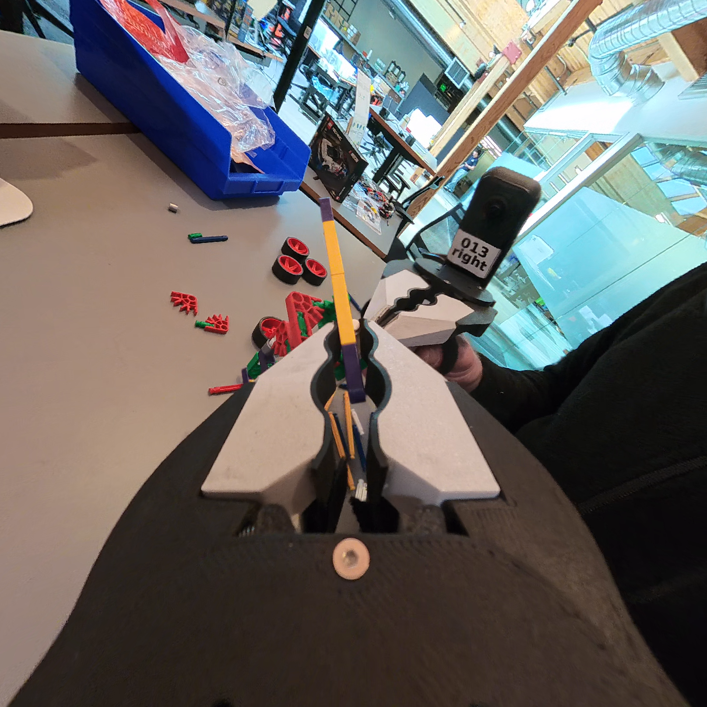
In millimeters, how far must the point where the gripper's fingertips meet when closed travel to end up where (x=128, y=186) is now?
394

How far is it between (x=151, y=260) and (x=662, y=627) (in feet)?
1.616

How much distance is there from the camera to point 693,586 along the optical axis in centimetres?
16.4

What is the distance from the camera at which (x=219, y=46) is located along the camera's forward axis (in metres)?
0.406

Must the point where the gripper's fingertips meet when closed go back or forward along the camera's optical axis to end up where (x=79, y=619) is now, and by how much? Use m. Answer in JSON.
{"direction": "back", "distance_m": 0.106}

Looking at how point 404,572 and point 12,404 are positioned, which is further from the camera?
point 12,404

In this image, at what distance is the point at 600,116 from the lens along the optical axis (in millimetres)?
3888

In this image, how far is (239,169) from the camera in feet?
1.466

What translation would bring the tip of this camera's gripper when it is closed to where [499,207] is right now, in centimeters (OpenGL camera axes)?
(10.9, 9.4, -7.0)

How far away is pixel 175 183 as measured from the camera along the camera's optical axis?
42.0 cm

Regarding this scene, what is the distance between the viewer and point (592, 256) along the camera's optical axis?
2.822 meters

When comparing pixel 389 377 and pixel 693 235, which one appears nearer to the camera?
pixel 389 377

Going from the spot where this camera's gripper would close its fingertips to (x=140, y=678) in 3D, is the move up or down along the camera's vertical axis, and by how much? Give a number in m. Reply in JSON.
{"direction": "down", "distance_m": 0.057}

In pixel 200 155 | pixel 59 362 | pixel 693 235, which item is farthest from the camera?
pixel 693 235

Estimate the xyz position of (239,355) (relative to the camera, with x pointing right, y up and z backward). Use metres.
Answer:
(-0.123, -0.002, -0.320)

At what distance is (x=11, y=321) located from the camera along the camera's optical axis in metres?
0.217

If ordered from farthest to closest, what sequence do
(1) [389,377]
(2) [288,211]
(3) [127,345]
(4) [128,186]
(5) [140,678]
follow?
(2) [288,211], (4) [128,186], (3) [127,345], (1) [389,377], (5) [140,678]

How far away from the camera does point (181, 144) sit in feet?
1.377

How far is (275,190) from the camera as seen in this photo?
1.750 ft

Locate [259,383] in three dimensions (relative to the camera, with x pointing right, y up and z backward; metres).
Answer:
(-0.030, -0.009, -0.094)

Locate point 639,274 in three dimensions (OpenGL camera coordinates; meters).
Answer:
(2.350, 0.652, -2.437)

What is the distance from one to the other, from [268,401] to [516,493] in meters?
0.066

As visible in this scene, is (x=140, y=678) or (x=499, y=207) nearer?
(x=140, y=678)

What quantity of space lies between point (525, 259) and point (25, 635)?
14.307 ft

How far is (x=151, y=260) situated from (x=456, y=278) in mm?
317

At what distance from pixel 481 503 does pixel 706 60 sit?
4.842 metres
